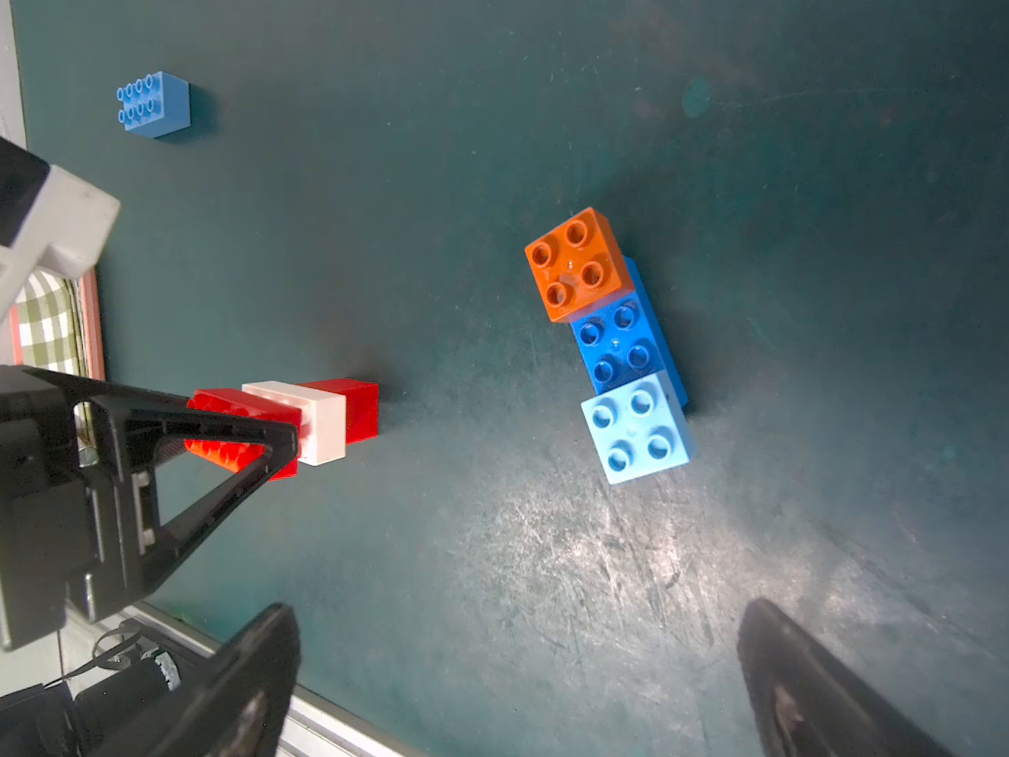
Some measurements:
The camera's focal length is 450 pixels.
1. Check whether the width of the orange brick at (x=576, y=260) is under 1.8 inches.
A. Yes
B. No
A
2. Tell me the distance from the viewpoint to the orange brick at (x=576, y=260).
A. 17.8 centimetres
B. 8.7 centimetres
A
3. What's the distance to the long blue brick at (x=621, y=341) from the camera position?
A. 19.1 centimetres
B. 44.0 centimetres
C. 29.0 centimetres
A
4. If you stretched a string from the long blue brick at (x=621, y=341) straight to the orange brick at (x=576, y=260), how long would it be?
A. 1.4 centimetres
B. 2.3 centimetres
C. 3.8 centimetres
C
